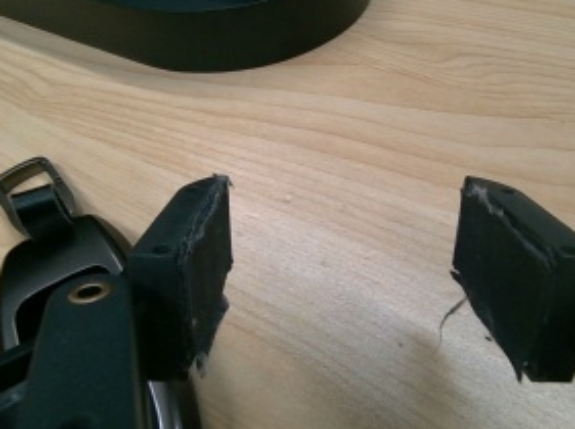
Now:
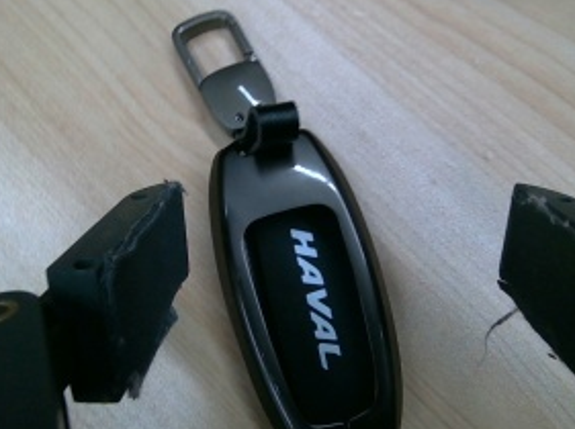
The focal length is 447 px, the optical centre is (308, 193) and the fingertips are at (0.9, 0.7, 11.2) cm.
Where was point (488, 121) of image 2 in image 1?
[283, 173]
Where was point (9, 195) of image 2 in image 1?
out of view
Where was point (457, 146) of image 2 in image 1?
[257, 199]
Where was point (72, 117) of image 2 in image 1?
out of view
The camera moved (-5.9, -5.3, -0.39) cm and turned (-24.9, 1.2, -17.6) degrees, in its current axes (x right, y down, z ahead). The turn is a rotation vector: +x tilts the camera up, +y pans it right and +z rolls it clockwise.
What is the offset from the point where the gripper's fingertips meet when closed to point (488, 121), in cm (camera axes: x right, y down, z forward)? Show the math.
Same point in image 1: (283, 173)
Lens distortion: small
Corrected for the turn = (283, 173) rotated by (24.9, -1.2, 17.6) degrees = (311, -46)
Shift in x = 311 - 488 = -177 px
Pixels from centre = 311 - 308 = 3 px
Depth = (focal length × move right - pixels from centre × move ahead) / shift = (447 × (-5.9) - 3 × (-0.39)) / (-177) = (-2637.3 - (-1.17)) / (-177) = -2636.13 / (-177) = 14.9 cm
Right of the camera = (x - centre x) × depth / focal length = (488 - 308) × 14.9 / 447 = 6.0 cm
Down from the camera = (y - centre y) × depth / focal length = (121 - 193) × 14.9 / 447 = -2.4 cm
Offset = (right, down, depth) - fingertips = (6.0, -2.4, 14.9) - (0.9, 0.7, 11.2) = (5.1, -3.1, 3.7) cm
Would closing now pinch that exact spot? no
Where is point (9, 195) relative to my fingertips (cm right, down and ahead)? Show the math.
Same point in image 1: out of view, so can't triangulate
Estimated depth ≈ 13.0 cm
Right of the camera = (x - centre x) × depth / focal length = (9 - 308) × 13.0 / 447 = -8.7 cm
Down from the camera = (y - centre y) × depth / focal length = (195 - 193) × 13.0 / 447 = 0.1 cm
Offset = (right, down, depth) - fingertips = (-8.7, 0.1, 13.0) - (0.9, 0.7, 11.2) = (-9.6, -0.6, 1.8) cm
Would closing now pinch that exact spot? no
